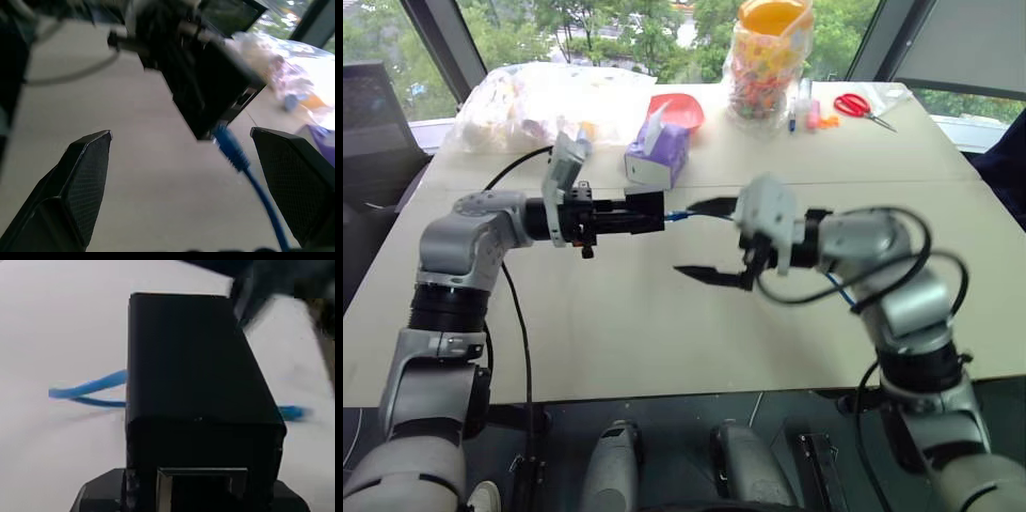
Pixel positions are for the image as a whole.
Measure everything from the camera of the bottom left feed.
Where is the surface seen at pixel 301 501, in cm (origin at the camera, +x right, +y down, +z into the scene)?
(2.2, 1.9, 8.3)

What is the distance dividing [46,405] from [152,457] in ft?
0.91

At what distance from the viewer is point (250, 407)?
0.237ft

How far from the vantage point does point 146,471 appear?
0.227 ft

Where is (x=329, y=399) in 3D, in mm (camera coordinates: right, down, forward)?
(154, 15, 497)

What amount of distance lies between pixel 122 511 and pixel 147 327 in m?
0.04

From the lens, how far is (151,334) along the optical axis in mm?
91

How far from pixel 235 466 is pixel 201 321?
0.118 ft

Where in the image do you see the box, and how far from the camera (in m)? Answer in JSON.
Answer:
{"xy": [197, 386], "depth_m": 0.077}

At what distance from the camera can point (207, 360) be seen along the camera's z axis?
8.5 cm

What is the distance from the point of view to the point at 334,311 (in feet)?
0.54

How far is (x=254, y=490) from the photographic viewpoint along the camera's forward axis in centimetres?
7.1

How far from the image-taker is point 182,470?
0.07 meters

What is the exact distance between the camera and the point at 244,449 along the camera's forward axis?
2.74 inches
